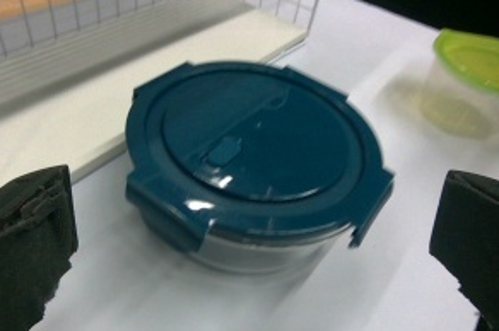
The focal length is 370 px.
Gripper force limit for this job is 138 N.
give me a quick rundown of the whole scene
A round clear container with a dark blue clip-on lid sits on a white surface, between two dark gripper fingers. A second clear container with a yellow-green lid is at the right edge. A white wire rack or basket-like item with a pale flat base is at the upper left.

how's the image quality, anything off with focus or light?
It's a bit soft and low-res, with bright glare spots on the lid.

Estimate the distance between the camera and the blue-lidded container near (x=257, y=162). I need it in inches.
7.6 in

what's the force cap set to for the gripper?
The gripper force limit is 138 N.

Does the width of the blue-lidded container near (x=257, y=162) exceed 11 in? Return a boolean.
False

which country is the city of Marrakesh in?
Morocco

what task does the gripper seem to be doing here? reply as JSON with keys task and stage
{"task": "probably picking up or opening a lidded food container", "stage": "jaws open, not gripping yet"}

